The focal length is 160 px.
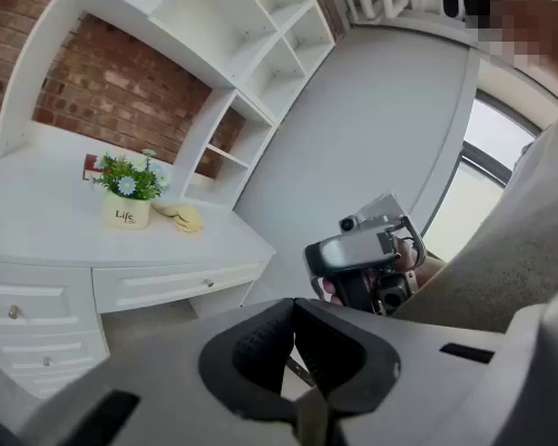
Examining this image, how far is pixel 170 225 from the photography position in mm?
466

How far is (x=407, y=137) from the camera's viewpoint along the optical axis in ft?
2.372

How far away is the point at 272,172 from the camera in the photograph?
45.83 inches

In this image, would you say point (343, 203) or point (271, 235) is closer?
point (343, 203)

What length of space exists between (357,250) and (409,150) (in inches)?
39.00

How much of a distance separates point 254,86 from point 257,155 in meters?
0.437

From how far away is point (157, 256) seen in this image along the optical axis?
0.337 m

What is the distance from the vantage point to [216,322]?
0.073 m

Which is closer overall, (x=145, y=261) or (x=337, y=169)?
(x=145, y=261)

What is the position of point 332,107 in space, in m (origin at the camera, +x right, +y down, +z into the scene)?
(0.357, -0.791, 0.954)

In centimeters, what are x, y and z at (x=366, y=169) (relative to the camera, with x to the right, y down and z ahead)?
(50.0, -30.9, 84.5)

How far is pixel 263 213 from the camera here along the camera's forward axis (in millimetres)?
1185

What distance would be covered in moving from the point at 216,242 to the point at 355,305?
488 millimetres

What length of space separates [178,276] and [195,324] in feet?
1.337

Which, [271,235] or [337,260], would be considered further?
[271,235]

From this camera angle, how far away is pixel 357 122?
0.869 meters

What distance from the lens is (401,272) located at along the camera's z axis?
151 millimetres

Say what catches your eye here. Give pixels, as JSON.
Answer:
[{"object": "pot", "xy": [127, 212]}]
